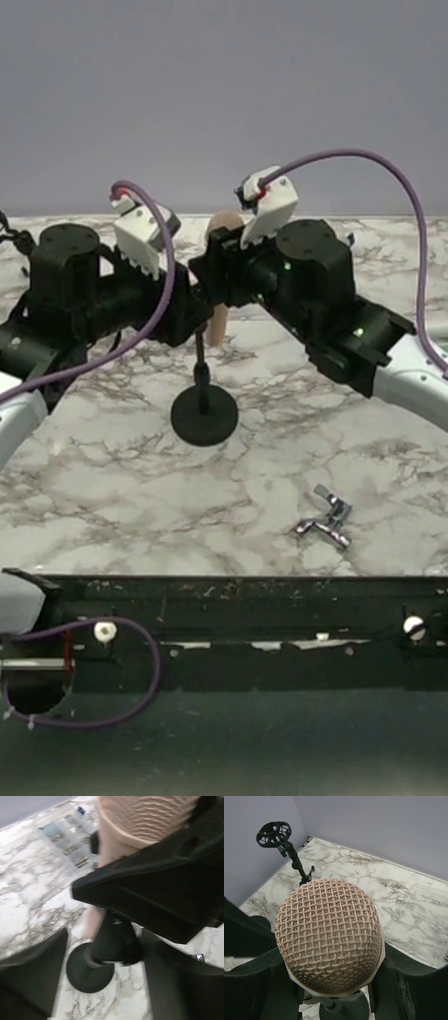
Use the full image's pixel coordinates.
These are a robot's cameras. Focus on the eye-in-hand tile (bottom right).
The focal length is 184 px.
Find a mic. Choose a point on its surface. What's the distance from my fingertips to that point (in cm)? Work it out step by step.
Where the fingertips would meet: pixel (336, 933), depth: about 14.9 cm
Mic: pixel (329, 936), depth: about 7.0 cm
Ahead = object depth - fingertip depth = 7.0 - 14.9 = -7.9 cm
Right of the fingertips: about 0.0 cm
Down from the fingertips: about -0.9 cm
Distance = sqrt(ahead^2 + right^2 + down^2) = sqrt((-7.9)^2 + 0.0^2 + (-0.9)^2) = 8.0 cm
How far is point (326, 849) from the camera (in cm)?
69.7
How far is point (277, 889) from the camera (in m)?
0.625
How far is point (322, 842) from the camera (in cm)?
72.3
